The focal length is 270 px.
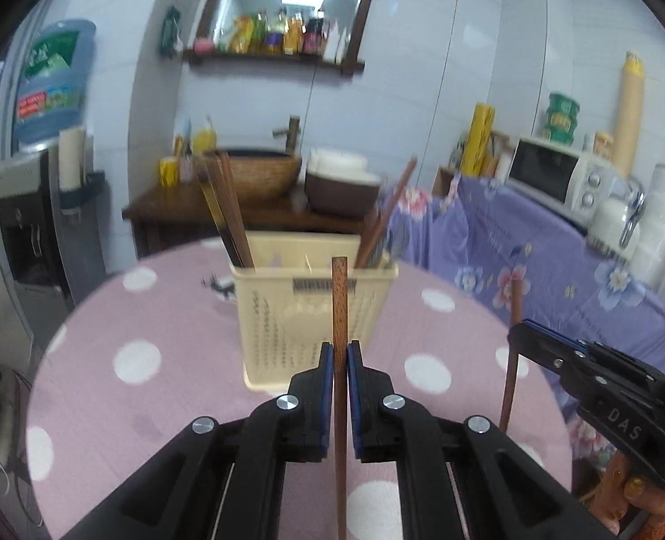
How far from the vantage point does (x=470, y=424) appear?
0.063 metres

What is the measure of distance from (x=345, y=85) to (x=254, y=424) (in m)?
1.256

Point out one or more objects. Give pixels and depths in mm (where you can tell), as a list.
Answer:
- pink dotted table [135, 407]: 209 mm
- water dispenser [36, 194]
- brown wooden chopstick [339, 302]: 119 mm
- purple floral cloth [541, 256]: 646 mm
- wooden sideboard [251, 212]: 755 mm
- cream perforated utensil basket [295, 320]: 230 mm

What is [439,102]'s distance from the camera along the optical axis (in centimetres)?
107.4

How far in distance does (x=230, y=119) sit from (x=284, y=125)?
241mm

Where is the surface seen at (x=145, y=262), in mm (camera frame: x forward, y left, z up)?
(443, 363, 19)

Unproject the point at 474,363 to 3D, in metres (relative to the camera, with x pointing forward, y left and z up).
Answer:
(0.359, -0.215, -0.141)

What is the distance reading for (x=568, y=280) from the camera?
1.774 feet

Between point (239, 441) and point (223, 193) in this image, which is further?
point (223, 193)

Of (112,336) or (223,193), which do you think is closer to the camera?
(223,193)

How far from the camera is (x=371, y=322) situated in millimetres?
257

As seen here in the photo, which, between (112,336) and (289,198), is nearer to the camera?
(112,336)

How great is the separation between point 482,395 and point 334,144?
1.120m

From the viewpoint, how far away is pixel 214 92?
90.4cm

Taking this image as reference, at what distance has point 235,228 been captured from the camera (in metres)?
0.185

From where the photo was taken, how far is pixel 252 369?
258 millimetres

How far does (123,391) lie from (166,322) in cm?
12.7

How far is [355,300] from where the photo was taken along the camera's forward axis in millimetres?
235
